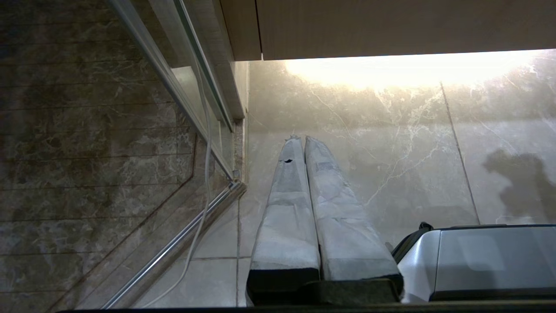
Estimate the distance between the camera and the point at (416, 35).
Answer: 51.6 cm
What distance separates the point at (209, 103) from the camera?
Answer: 49.5 cm
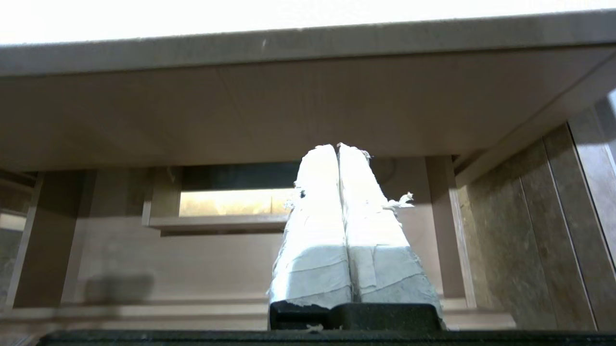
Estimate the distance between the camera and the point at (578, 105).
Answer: 40.1 cm
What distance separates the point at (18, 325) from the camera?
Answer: 55.4 cm
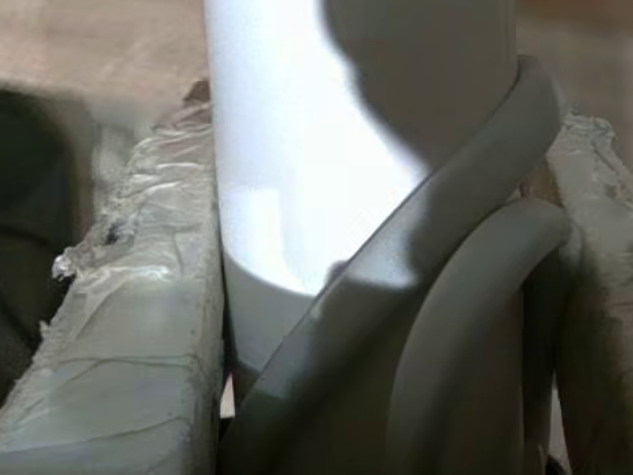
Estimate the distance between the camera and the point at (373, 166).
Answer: 8.5 cm
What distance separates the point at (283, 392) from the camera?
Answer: 8.6 cm
